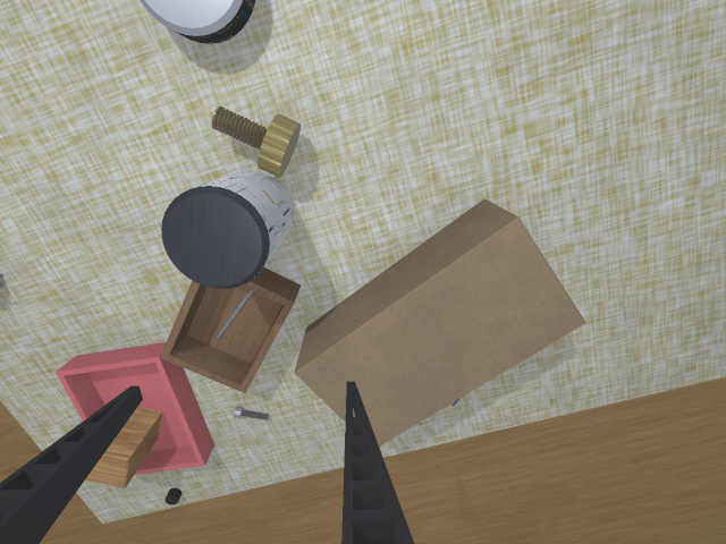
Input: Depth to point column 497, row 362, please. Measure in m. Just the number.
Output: 0.320
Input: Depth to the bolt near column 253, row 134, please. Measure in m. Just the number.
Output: 0.299
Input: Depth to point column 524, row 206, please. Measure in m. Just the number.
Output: 0.354
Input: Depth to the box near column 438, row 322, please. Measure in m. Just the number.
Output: 0.306
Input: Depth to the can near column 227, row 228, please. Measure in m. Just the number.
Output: 0.247
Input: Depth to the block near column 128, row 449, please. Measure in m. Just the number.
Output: 0.380
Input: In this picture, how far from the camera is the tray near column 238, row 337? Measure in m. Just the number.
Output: 0.400
